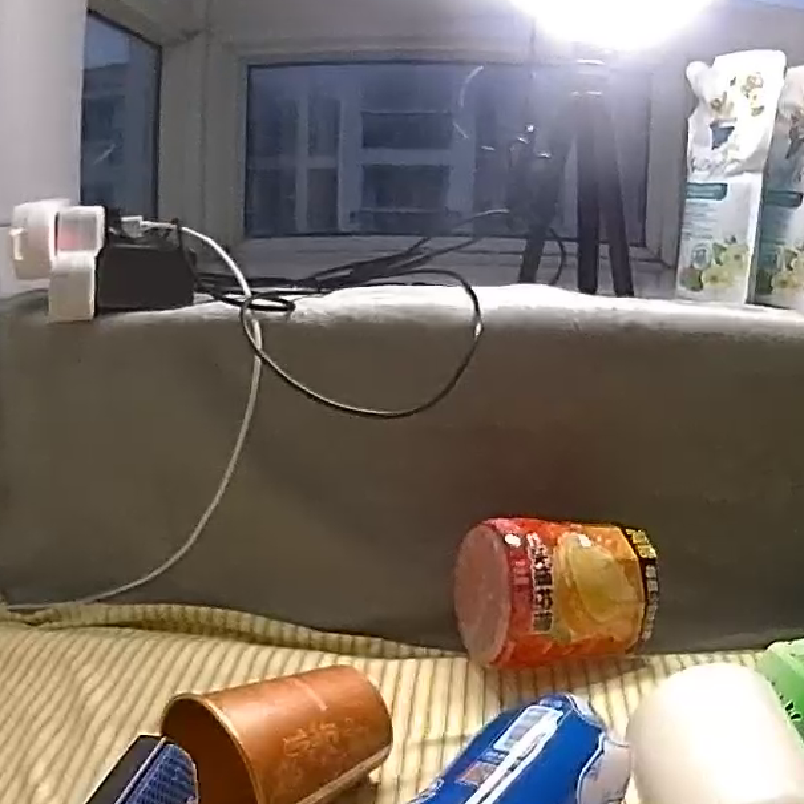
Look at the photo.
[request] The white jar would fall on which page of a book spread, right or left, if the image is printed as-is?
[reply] right
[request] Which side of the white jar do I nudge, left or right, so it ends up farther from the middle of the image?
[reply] left
